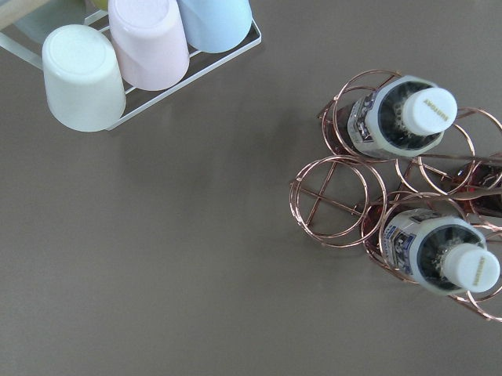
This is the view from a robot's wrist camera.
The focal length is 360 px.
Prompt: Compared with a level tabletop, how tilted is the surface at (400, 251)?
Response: approx. 89 deg

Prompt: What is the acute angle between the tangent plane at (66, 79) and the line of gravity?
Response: approx. 40 deg

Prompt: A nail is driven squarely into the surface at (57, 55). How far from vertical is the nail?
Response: approx. 6 deg

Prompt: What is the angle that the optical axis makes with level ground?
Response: approx. 88 deg

